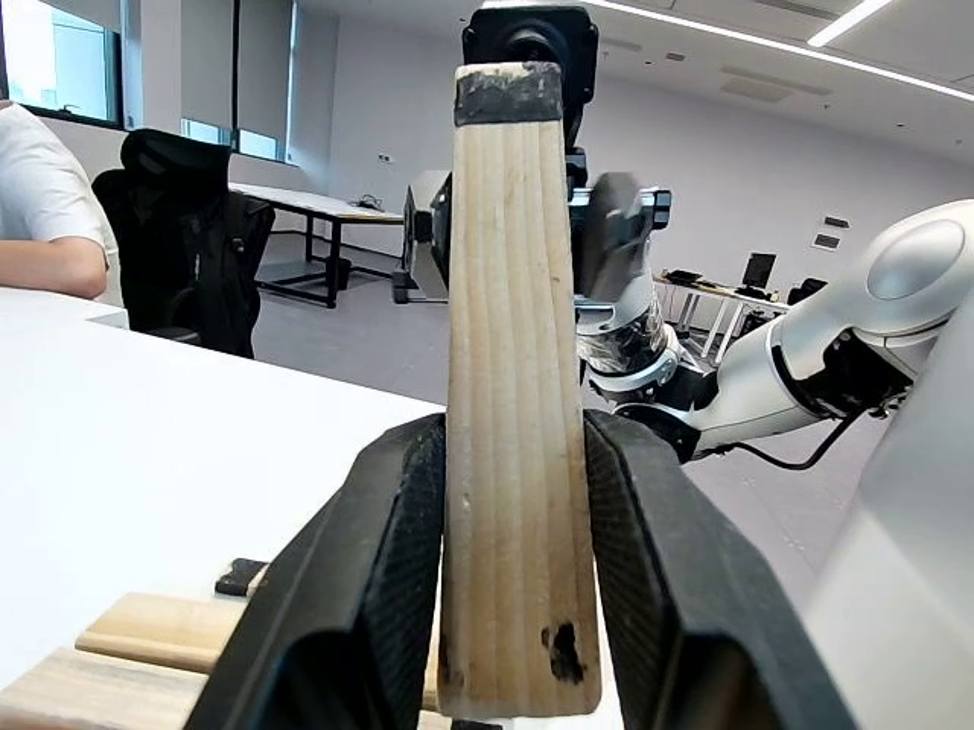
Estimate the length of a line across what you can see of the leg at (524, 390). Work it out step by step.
True span ≈ 2.7 cm
Edge pixels: (448, 395), (579, 387)
Span in the image = √((579 - 448)² + (395 - 387)²) = 131 px
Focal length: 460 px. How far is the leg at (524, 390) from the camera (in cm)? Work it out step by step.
Depth = focal length × true span / span in the image = 460 × 2.7 / 131 = 9.5 cm
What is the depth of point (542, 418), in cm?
9.1
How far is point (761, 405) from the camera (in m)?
0.329
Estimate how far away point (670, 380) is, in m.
0.359
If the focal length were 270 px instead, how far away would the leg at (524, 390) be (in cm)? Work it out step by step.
Depth = focal length × true span / span in the image = 270 × 2.7 / 131 = 5.6 cm
